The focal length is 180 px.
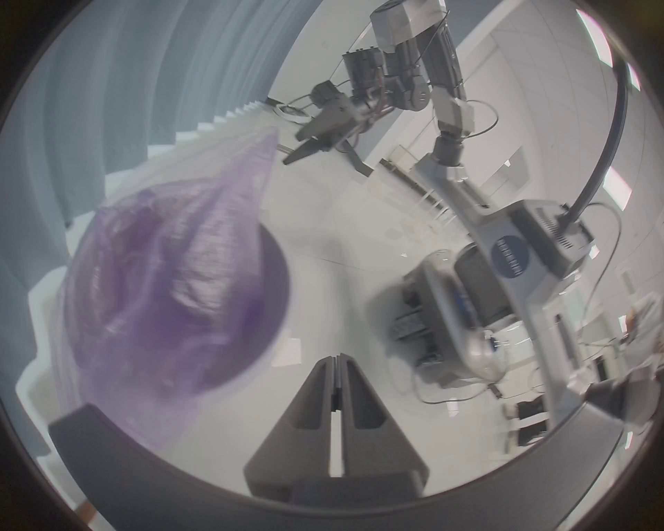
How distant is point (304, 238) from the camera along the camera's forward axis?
610mm

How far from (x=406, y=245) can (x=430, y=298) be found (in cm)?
67.5

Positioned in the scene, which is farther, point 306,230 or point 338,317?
point 306,230

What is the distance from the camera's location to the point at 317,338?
16.52 inches

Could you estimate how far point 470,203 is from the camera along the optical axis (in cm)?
33.5

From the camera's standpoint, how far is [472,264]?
34.8 centimetres

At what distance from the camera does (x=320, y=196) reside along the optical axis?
2.760 feet

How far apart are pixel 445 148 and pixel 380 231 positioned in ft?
2.028

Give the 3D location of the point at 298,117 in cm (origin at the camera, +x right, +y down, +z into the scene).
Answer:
(-34.4, -156.0, 152.4)

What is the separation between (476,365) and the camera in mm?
329

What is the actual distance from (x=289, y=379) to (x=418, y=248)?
1111 mm

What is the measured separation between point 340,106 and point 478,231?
13.32 inches

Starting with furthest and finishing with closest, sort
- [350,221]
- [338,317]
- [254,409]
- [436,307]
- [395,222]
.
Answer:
[395,222] → [350,221] → [338,317] → [436,307] → [254,409]

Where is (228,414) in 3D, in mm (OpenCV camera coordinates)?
(-182, 263, 232)

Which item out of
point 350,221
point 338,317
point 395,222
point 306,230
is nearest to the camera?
point 338,317

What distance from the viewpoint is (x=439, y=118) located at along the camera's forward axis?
0.316m

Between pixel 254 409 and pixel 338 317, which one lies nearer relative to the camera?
pixel 254 409

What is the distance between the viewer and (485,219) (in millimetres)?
298

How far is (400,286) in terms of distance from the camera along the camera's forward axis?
2.443 feet

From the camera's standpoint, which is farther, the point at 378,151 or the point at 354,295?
the point at 378,151

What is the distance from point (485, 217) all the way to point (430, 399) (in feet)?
1.881

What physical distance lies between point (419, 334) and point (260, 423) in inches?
17.87

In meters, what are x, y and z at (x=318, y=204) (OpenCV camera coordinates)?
(-0.058, -0.282, 0.791)
